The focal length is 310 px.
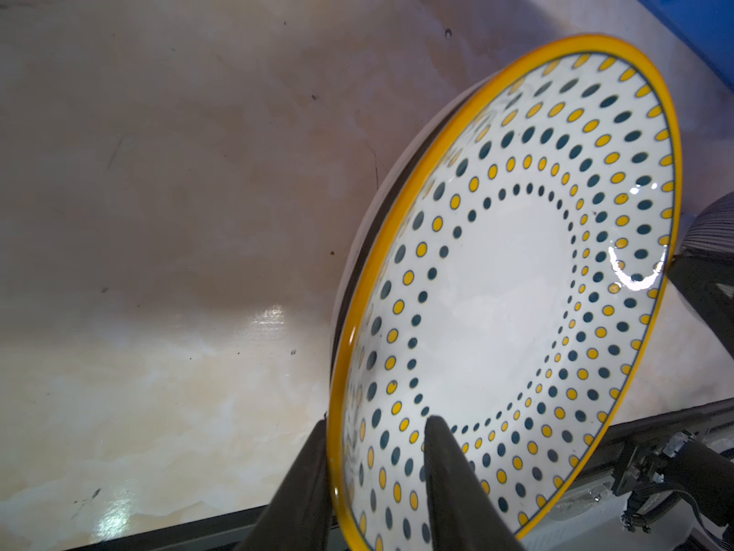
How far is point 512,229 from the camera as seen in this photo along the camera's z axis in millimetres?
151

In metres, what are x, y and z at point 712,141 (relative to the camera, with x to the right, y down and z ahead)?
(0.275, -0.100, 0.230)

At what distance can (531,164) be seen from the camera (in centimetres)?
13.8

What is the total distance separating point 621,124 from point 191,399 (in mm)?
218

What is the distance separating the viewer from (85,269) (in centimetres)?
11.1

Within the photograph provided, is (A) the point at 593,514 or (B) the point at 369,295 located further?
(A) the point at 593,514

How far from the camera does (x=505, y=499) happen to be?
17.6 centimetres

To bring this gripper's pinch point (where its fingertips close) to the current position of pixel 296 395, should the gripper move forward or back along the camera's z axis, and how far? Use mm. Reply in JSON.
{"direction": "forward", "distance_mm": 62}

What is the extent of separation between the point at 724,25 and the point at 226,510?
360 mm

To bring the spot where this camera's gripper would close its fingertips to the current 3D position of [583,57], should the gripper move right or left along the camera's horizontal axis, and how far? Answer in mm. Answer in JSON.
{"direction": "right", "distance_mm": 66}

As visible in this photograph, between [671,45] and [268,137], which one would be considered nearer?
[268,137]

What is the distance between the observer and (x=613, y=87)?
11.1 centimetres

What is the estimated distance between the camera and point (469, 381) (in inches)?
6.93

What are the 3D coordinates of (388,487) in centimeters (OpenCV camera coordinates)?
(1.0, 8.8, 14.1)

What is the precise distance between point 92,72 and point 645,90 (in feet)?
0.63

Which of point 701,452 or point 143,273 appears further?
point 701,452

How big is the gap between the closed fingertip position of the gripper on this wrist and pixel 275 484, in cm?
10.5

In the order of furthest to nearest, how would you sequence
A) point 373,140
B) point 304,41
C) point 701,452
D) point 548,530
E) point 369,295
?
point 701,452
point 548,530
point 373,140
point 304,41
point 369,295

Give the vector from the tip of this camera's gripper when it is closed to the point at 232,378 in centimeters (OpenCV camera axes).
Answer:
(-6.3, -0.5, 4.7)

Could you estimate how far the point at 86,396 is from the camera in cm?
12.3

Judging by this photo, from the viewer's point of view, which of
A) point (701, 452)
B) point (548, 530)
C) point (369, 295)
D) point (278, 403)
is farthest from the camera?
point (701, 452)

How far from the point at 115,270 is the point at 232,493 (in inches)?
4.59

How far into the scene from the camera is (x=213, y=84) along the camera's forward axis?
0.11m

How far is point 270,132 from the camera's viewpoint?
11.8 cm

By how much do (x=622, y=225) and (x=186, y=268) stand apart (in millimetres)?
216

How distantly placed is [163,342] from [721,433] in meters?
0.74

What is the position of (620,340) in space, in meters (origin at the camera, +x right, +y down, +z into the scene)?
(0.156, 0.037, 0.185)
